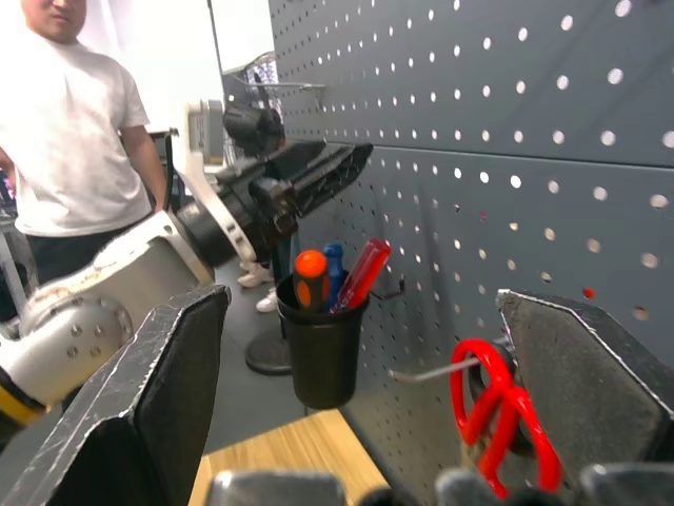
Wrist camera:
- In this picture, how far from the camera is the white shirt at <68, 97>? Answer in cm.
= 107.3
- Next: overall length of the screwdriver at <310, 276>. Answer in cm.
= 5.1
- Based on this photo, what's the distance between the white shirt at <68, 97> and the screwdriver at <310, 276>? Answer in cm.
= 109.2
- For my lab report, what is the width of the screwdriver at <310, 276>? Answer in cm.
= 2.8
